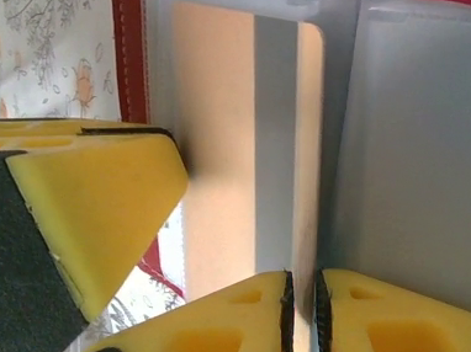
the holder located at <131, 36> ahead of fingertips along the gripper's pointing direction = 6.3cm
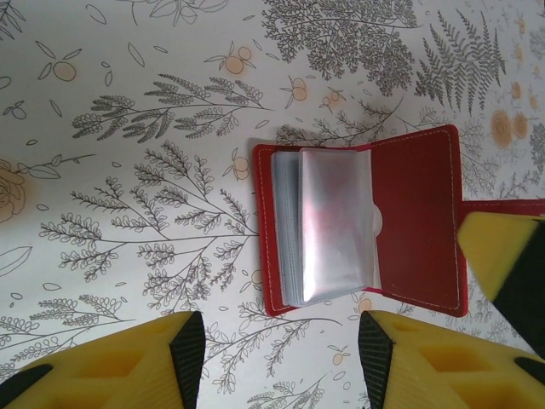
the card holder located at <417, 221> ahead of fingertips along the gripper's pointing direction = 10.2cm
